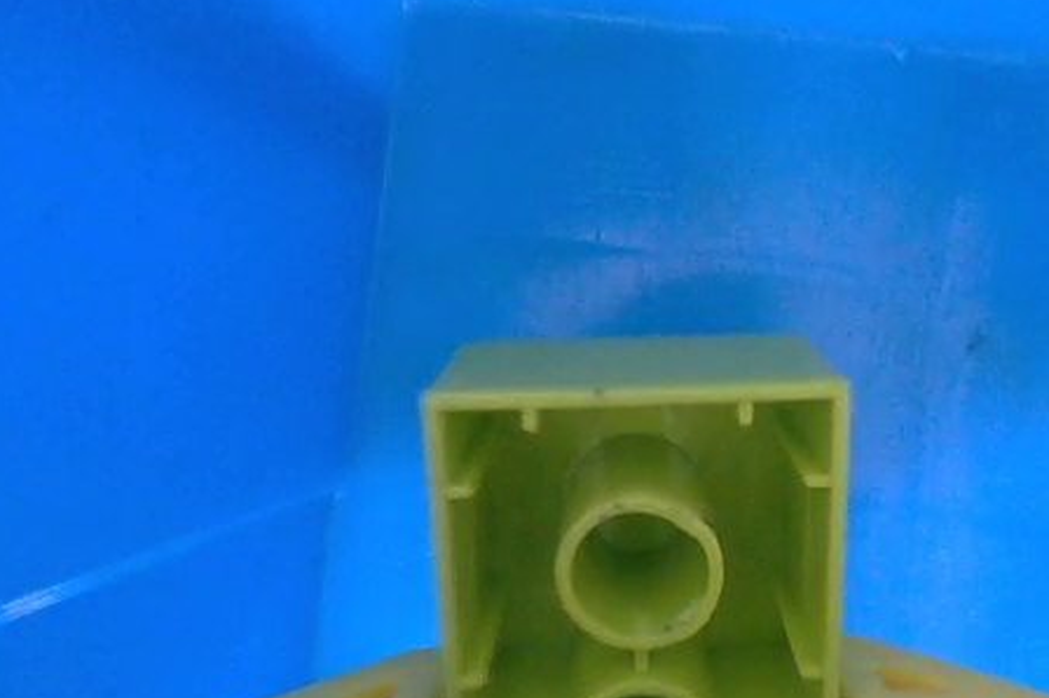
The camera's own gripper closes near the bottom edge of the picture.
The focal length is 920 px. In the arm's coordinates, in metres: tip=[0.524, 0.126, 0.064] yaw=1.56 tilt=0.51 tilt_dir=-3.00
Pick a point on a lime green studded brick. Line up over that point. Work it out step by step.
Lime green studded brick: at (640, 490)
Going straight down, the gripper lands at: (636, 684)
Offset right in the image ≈ 0.002 m
Offset up in the image ≈ 0.021 m
Image right, in the arm's axes = (cos(yaw), sin(yaw)) = (cos(1.56), sin(1.56)) = (0.011, 1.000)
Image up, in the arm's axes = (-sin(yaw), cos(yaw)) = (-1.000, 0.011)
Move = offset right × image right + offset up × image up = 0.002 × (0.011, 1.000) + 0.021 × (-1.000, 0.011) = (-0.021, 0.002) m
New position = tip + move = (0.524, 0.126) + (-0.021, 0.002) = (0.503, 0.128) m
Length of the move = √((-0.021)² + 0.002²) = 0.021 m
Lined up before moving (within 0.02 m)? 0.021 ≥ 0.02, so no
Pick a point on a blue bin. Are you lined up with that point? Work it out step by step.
Blue bin: at (286, 85)
Going straight down, the gripper lands at: (636, 684)
Offset right in the image ≈ -0.039 m
Offset up in the image ≈ 0.065 m
Image right, in the arm's axes = (cos(yaw), sin(yaw)) = (cos(1.56), sin(1.56)) = (0.011, 1.000)
Image up, in the arm's axes = (-sin(yaw), cos(yaw)) = (-1.000, 0.011)
Move = offset right × image right + offset up × image up = -0.039 × (0.011, 1.000) + 0.065 × (-1.000, 0.011) = (-0.065, -0.038) m
New position = tip + move = (0.524, 0.126) + (-0.065, -0.038) = (0.459, 0.088) m
Length of the move = √((-0.065)² + (-0.038)²) = 0.075 m
Lined up (within 0.02 m)? 0.075 ≥ 0.02, so no
